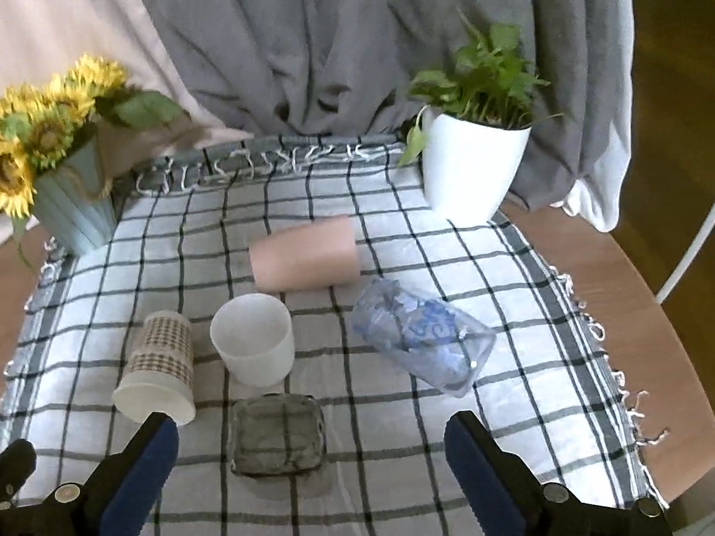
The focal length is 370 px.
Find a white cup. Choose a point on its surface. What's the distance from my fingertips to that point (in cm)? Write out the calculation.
Where the fingertips would meet: pixel (313, 416), depth ≈ 12.9 cm
White cup: pixel (252, 336), depth ≈ 29.8 cm
Ahead = object depth - fingertip depth = 29.8 - 12.9 = 16.9 cm
Right of the fingertips ≈ -4.7 cm
Down from the fingertips ≈ -1.8 cm
Distance = √(ahead² + right² + down²) = √(16.9² + (-4.7)² + (-1.8)²) = 17.6 cm
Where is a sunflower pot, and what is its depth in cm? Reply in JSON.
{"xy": [71, 202], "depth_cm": 40.3}
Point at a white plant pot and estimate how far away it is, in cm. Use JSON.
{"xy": [471, 161], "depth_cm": 37.9}
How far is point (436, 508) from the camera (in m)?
0.257
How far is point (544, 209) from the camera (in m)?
0.488
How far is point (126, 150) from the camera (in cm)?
50.1
